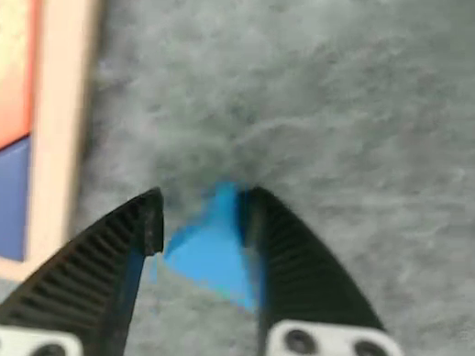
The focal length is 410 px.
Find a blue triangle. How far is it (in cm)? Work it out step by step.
Pixel: (205, 251)
Opposite edges: (164, 258), (240, 246)
Apparent size = sqrt((240 - 164)^2 + (258 - 246)^2) = 77 px
Real size ≈ 2.4 cm
Distance = focal length * real size / apparent size = 410 * 2.4 / 77 = 12.8 cm
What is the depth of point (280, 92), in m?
0.102
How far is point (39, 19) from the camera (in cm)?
8.9
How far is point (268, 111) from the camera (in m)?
0.105
